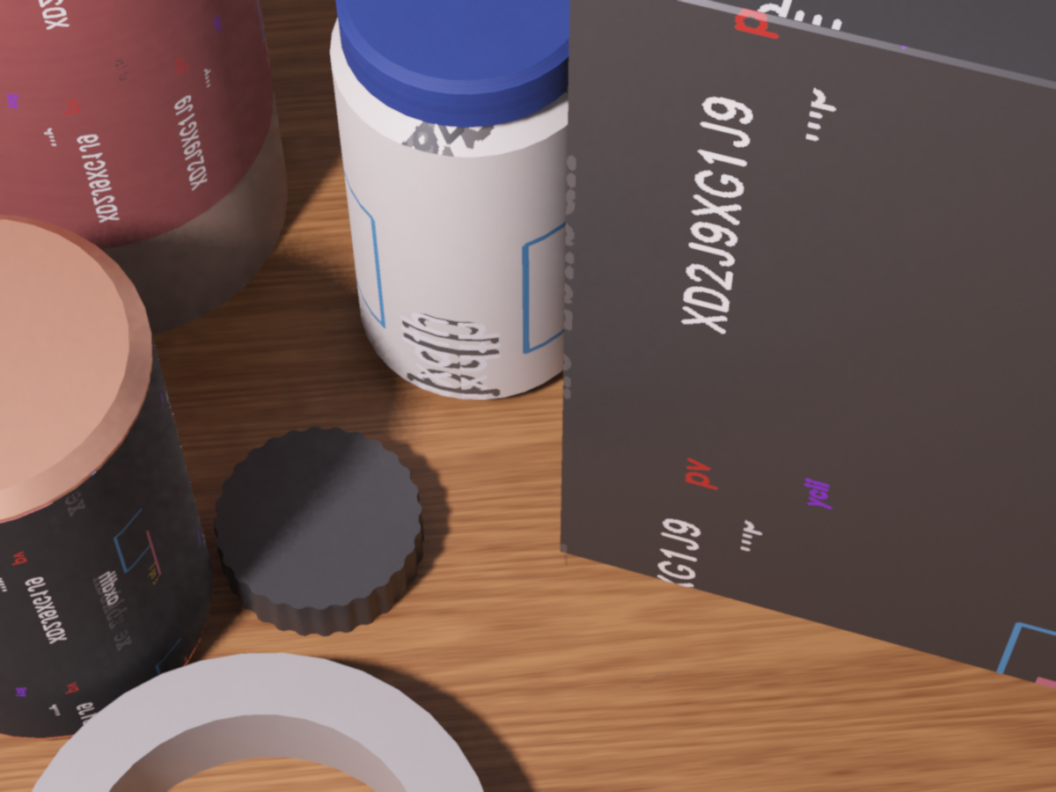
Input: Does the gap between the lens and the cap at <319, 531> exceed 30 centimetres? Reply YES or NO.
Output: YES
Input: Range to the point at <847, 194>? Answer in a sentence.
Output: It's 41.3 centimetres away.
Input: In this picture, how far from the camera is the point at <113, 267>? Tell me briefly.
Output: 47.6 centimetres from the camera.
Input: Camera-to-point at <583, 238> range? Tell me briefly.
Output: Looks like 44.9 centimetres.
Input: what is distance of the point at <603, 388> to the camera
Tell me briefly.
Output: Around 49.3 centimetres.
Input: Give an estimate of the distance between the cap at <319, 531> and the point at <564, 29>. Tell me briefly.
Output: Estimated: 13.7 centimetres.
